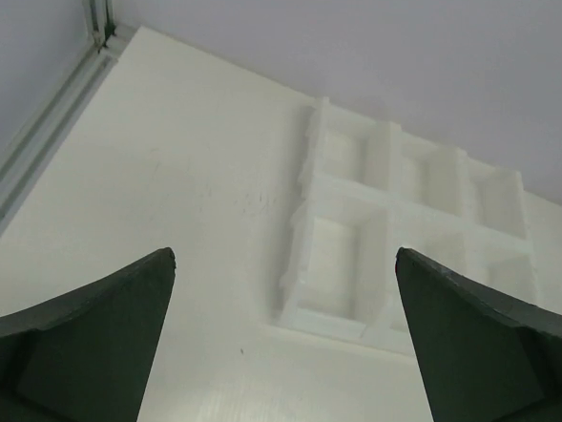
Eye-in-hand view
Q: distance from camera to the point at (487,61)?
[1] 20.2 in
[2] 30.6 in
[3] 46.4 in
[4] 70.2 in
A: 1
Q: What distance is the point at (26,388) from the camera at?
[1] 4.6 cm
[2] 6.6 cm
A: 2
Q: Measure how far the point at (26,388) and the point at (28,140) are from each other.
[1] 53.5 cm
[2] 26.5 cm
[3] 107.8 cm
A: 1
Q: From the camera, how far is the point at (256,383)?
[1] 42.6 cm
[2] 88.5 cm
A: 1
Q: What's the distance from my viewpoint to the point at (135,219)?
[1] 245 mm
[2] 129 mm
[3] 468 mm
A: 3
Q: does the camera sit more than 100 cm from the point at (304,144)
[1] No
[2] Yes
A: 1
